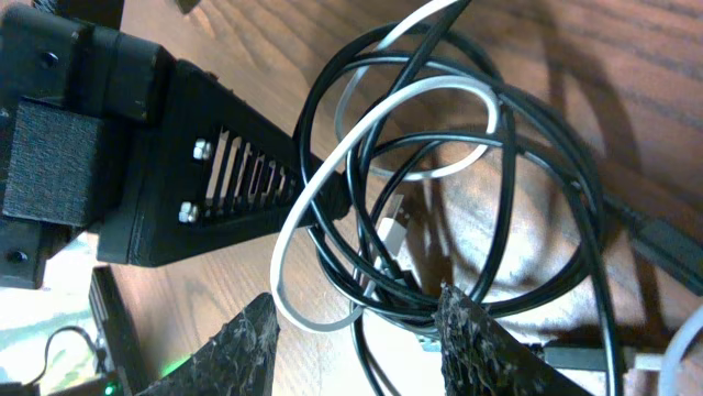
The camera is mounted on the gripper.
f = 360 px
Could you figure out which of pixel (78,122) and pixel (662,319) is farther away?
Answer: That's pixel (662,319).
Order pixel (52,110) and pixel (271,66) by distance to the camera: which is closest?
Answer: Pretty sure it's pixel (52,110).
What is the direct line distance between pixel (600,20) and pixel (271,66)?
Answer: Best guess: 19.0 cm.
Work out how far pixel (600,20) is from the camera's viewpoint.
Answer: 11.8 cm, roughly.
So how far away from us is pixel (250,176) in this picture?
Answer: About 12.9 cm from the camera.
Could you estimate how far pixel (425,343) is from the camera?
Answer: 15.7 cm, roughly.
